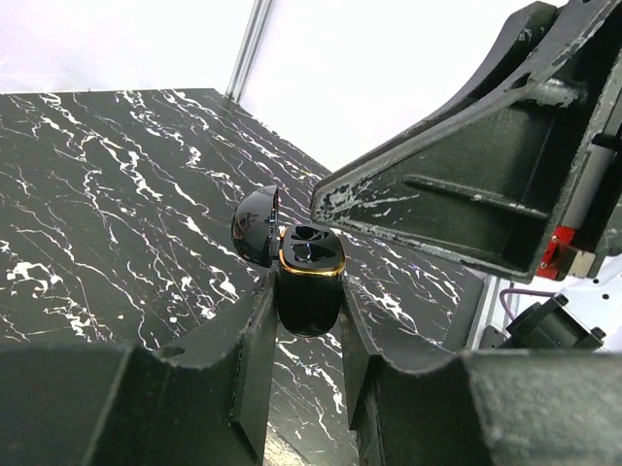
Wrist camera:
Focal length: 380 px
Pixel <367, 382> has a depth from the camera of 6.8 centimetres.
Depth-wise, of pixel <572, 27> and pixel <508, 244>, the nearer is pixel <572, 27>.
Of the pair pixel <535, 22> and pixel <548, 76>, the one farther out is pixel <535, 22>.
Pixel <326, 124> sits 85.0 centimetres from the camera.
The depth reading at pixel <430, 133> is 12.8 centimetres.
